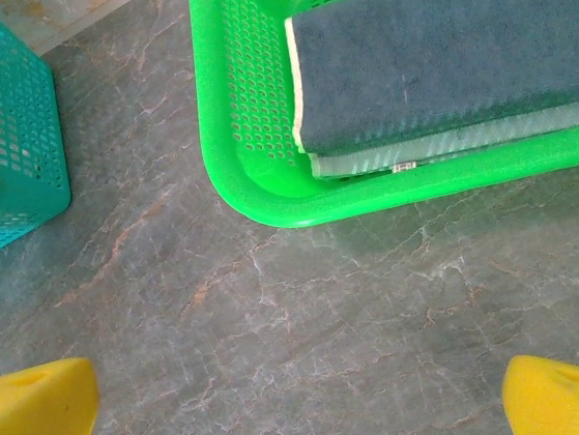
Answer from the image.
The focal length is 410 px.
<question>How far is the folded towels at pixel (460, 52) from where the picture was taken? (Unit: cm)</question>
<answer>25.7 cm from the camera.</answer>
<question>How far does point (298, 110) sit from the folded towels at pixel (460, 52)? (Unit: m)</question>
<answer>approx 0.112 m</answer>
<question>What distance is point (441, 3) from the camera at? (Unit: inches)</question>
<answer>I'd say 10.5 in.</answer>
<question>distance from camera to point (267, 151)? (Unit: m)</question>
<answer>Looks like 0.291 m.</answer>
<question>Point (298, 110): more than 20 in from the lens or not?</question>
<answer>No.</answer>
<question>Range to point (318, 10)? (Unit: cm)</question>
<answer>29.6 cm or so.</answer>
